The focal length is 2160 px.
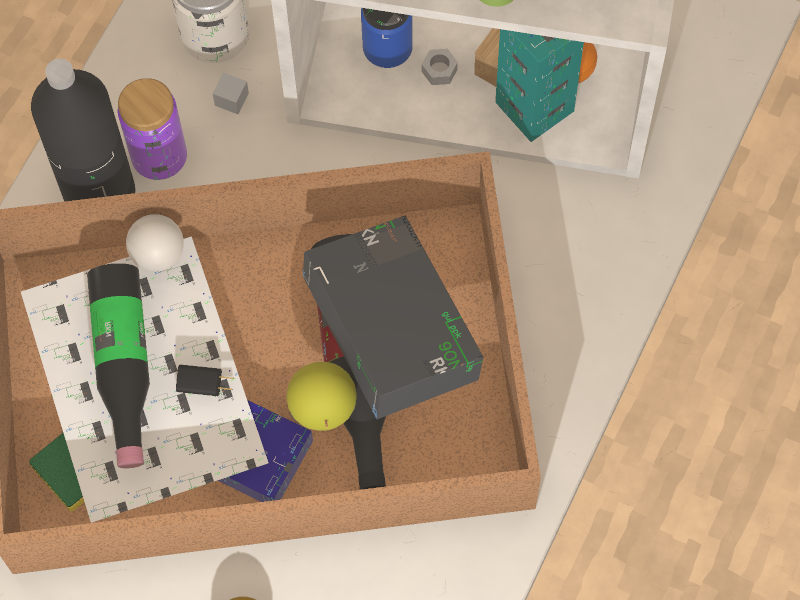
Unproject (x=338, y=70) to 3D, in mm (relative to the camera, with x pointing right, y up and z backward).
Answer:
(-76, 284, -2666)

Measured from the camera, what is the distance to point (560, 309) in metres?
2.562

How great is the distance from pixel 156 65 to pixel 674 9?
654 millimetres

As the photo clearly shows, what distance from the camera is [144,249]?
2.480 meters

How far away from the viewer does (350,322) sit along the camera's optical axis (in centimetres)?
239.8

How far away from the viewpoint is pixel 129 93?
251.2 centimetres

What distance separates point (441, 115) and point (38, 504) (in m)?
0.676

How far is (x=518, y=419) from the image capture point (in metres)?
2.415

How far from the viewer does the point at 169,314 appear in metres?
2.513

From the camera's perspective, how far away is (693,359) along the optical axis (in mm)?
3211

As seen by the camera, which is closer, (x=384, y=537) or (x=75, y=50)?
(x=384, y=537)

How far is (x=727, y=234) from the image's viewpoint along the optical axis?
3.286 m

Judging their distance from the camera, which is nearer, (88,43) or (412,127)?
(412,127)

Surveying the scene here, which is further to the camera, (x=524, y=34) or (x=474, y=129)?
(x=474, y=129)

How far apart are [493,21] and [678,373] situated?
1.009m

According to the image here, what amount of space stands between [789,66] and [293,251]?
113.6 centimetres

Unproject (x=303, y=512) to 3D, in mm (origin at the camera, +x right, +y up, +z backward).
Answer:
(-106, -233, -2367)
